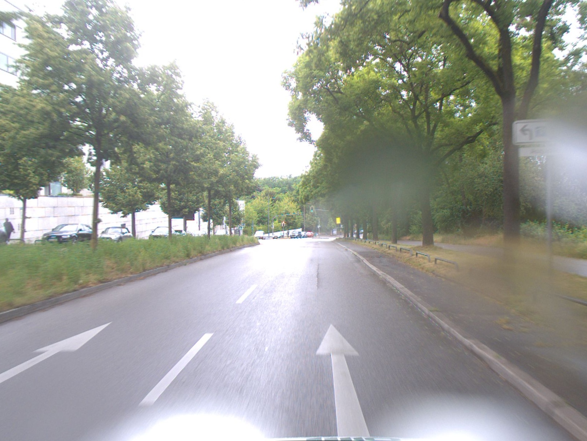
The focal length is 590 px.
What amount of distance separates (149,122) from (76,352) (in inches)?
391

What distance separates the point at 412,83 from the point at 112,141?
1053 cm

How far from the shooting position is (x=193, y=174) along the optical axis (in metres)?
26.1

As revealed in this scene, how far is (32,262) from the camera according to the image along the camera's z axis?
12449 mm

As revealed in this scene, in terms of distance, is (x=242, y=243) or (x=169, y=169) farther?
(x=242, y=243)

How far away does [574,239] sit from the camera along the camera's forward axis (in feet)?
66.9

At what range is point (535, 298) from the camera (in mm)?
9569

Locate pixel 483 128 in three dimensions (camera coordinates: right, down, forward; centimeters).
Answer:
(755, -348, 2320)

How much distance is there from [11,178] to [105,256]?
65.4 feet

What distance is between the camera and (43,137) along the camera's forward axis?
15.1 meters

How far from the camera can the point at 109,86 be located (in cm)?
1713

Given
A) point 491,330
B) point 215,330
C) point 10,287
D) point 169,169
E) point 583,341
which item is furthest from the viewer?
point 169,169

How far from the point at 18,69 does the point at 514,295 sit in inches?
508

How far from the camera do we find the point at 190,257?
883 inches

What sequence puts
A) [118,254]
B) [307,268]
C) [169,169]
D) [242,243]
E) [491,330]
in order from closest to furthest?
[491,330] → [118,254] → [307,268] → [169,169] → [242,243]

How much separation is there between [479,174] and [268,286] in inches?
819

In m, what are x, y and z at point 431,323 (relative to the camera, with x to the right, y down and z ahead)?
(2.07, 1.48, 8.84)

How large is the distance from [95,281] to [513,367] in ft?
32.2

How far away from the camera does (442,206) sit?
151 ft

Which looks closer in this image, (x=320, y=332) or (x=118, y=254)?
(x=320, y=332)

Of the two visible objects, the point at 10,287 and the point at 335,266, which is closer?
the point at 10,287

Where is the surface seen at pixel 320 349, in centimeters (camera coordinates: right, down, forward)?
(32, 145, 698)

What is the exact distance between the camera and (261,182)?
4156cm
